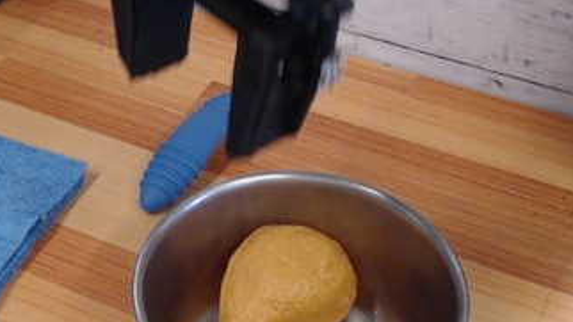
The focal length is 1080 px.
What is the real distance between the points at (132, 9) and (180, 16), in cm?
2.4
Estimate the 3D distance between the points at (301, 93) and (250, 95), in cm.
2.5
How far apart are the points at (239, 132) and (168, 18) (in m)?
0.059
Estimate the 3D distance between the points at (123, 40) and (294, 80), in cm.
7.5
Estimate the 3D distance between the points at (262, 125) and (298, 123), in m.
0.023
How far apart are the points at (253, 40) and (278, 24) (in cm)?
0.9
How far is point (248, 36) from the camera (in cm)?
31.7
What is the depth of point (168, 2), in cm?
37.0
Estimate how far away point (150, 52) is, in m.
0.379
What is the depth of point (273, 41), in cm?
31.1
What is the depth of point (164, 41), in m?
0.380
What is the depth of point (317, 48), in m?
0.312
